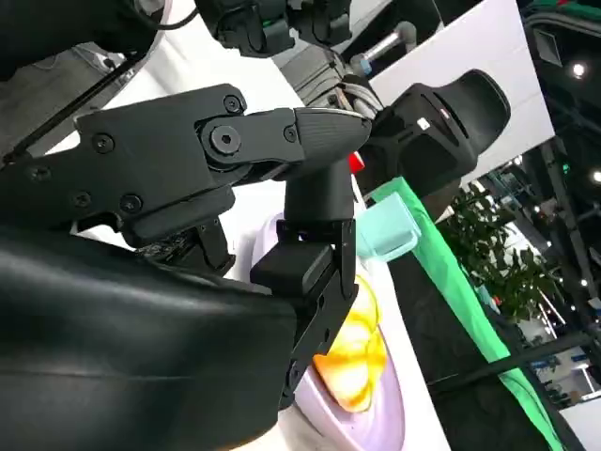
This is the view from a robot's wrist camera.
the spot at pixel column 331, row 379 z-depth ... 9.5 inches
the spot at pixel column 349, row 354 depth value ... 9.8 inches
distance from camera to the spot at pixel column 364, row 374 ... 10.0 inches
